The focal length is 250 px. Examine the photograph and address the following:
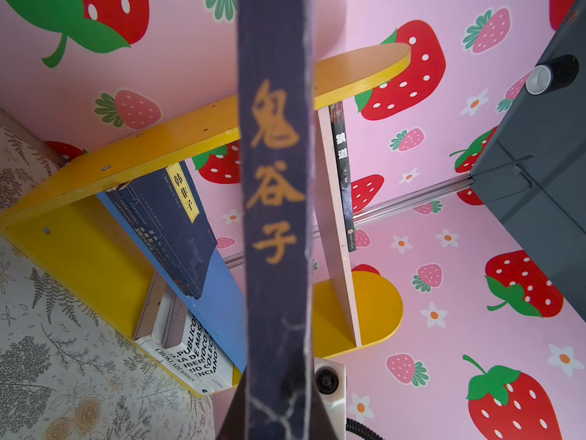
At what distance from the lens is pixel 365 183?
0.750 metres

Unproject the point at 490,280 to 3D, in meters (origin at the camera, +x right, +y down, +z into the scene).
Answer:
(0.542, 0.157, 0.709)

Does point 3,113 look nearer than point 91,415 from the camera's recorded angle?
No

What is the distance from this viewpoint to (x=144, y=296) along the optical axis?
0.469m

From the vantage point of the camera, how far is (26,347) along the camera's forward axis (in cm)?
26.2

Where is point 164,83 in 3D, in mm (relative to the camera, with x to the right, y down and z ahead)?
(-205, -203, 388)

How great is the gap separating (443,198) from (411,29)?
563 mm

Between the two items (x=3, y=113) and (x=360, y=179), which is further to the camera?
(x=360, y=179)

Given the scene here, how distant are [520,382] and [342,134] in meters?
0.711

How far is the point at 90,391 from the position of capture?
318mm

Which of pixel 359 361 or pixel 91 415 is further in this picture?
pixel 359 361

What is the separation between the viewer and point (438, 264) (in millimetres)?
753

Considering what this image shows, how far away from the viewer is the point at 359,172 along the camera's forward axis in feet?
2.319

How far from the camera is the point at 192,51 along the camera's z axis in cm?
37.0

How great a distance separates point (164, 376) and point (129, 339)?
0.123m

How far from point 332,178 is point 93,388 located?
0.431 metres

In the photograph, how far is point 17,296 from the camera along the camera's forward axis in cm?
27.0

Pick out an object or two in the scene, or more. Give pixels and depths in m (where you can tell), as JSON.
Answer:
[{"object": "held book", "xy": [274, 228]}, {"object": "walls", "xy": [468, 266], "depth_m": 0.737}]
